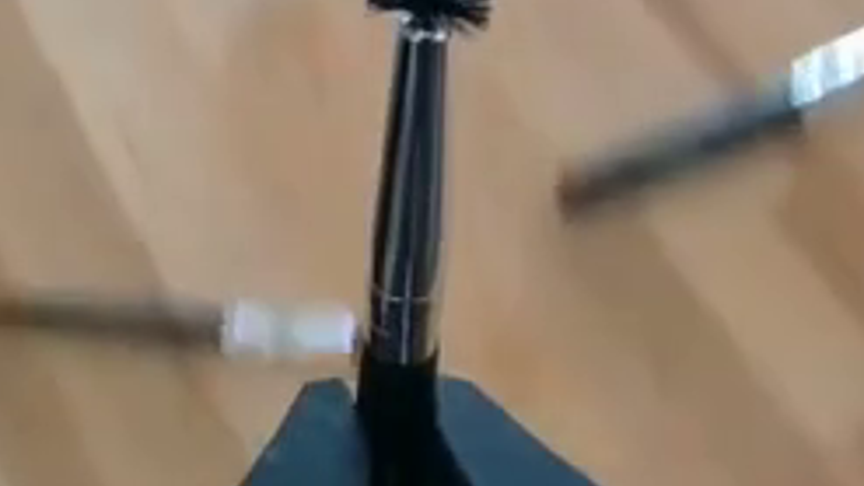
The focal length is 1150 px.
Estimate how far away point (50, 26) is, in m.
0.411
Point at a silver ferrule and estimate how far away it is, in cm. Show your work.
Position in the image: (414, 187)
Endpoints: (400, 362), (421, 24)
Size in the image = √((421 - 400)² + (362 - 24)²) = 339 px
Actual size ≈ 3.0 cm
Distance = focal length × actual size / size in the image = 1150 × 3.0 / 339 = 10.2 cm
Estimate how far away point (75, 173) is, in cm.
38.7
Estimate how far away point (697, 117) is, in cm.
34.5
